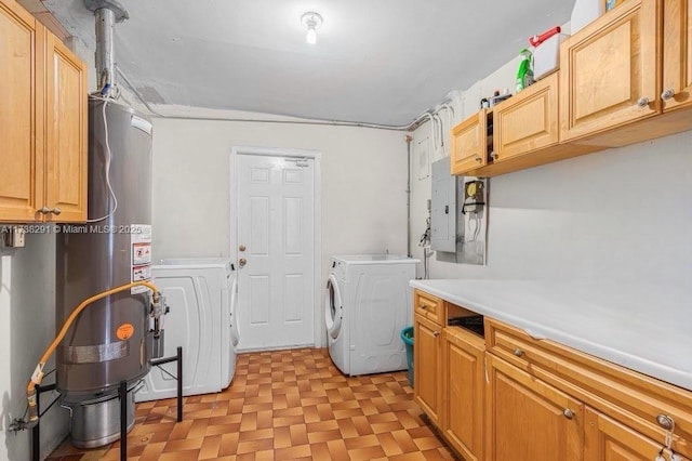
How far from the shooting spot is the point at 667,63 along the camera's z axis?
958 mm

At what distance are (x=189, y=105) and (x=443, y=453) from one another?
132 inches

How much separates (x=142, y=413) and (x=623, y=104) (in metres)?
3.04

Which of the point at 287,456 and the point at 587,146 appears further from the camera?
the point at 287,456

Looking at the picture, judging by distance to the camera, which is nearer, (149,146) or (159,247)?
(149,146)

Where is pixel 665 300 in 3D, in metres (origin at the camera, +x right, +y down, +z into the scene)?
(1.23, 0.27, 1.21)

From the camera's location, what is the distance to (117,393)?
1.60 m

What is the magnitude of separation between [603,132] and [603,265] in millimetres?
630

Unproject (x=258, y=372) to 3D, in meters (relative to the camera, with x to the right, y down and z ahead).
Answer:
(-0.76, 1.23, 2.74)

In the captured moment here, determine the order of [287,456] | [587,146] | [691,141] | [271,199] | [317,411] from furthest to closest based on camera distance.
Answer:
1. [271,199]
2. [317,411]
3. [287,456]
4. [587,146]
5. [691,141]

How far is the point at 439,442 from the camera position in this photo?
71.9 inches

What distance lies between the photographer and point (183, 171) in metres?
2.98

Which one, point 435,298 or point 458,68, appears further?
point 458,68

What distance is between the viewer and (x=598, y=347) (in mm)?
900

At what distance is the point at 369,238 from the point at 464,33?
6.78 ft

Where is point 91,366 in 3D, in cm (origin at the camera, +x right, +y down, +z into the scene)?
(-122, 65, 151)

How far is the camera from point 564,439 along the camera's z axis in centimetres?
101

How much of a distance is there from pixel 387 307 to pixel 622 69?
83.6 inches

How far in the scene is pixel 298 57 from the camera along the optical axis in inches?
83.7

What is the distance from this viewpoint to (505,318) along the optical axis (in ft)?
4.12

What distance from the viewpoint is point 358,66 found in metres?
2.24

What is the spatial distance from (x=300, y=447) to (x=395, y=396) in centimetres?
84

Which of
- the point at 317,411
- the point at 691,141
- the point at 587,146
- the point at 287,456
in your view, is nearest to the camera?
the point at 691,141
